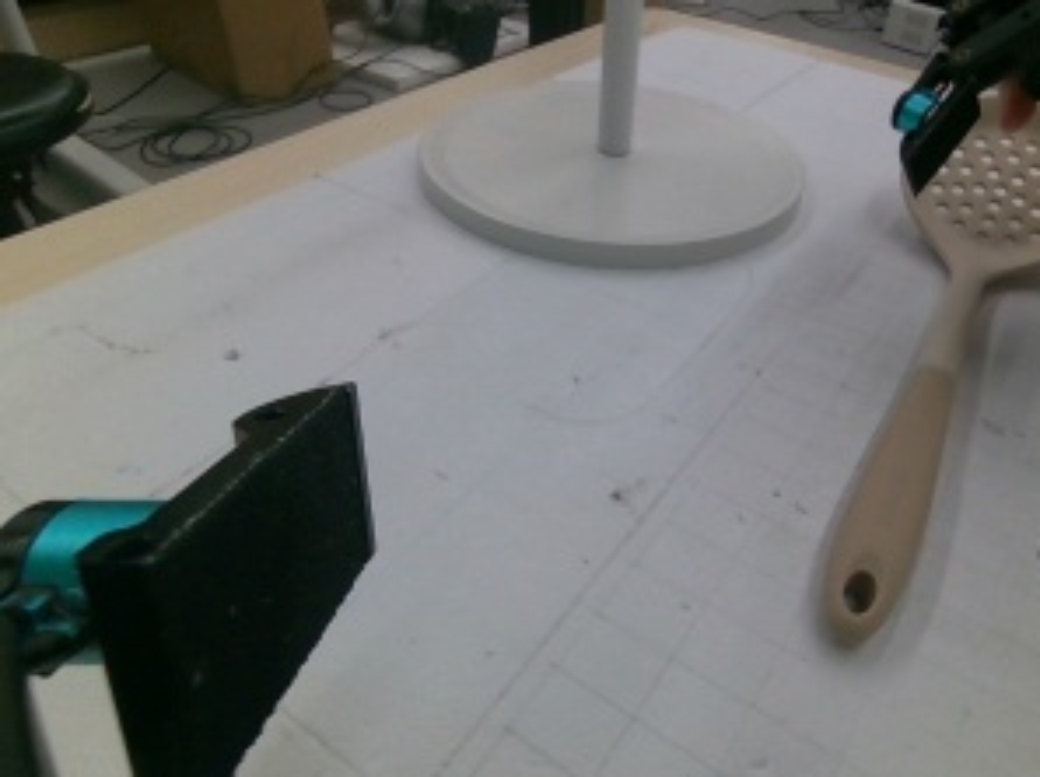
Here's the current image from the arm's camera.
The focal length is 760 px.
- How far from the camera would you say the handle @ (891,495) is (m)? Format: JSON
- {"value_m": 0.234}
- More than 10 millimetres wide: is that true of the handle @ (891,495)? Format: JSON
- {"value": true}
